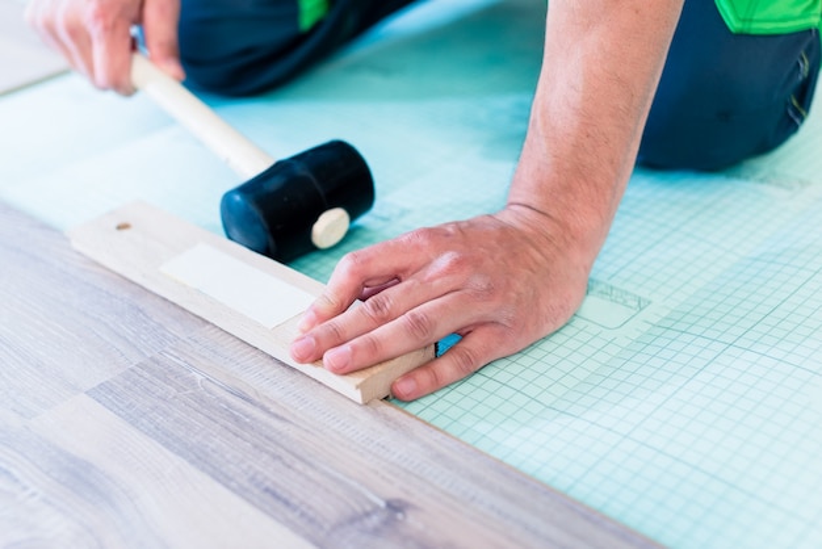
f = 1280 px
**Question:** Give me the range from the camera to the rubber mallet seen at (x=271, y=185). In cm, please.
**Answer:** 89

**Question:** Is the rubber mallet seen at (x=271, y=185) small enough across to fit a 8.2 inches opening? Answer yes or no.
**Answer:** Yes.

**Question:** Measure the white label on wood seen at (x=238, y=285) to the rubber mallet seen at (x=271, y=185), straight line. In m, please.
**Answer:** 0.08

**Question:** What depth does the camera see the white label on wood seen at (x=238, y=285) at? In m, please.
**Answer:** 0.85

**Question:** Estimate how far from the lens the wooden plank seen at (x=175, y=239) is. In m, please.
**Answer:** 0.91

